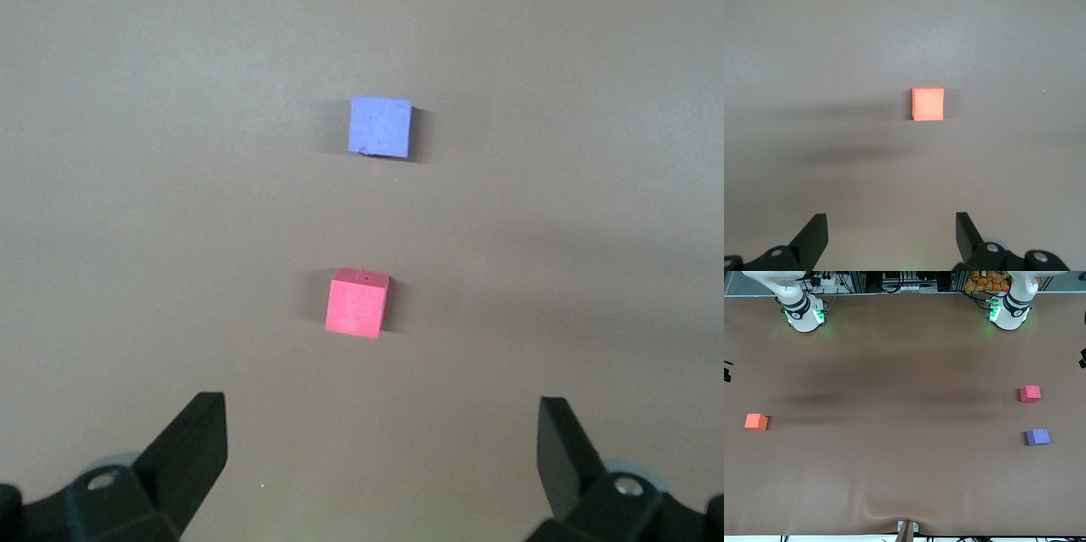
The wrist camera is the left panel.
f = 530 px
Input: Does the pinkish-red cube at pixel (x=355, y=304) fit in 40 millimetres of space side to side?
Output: No.
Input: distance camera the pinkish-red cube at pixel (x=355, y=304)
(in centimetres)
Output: ~58.0 centimetres.
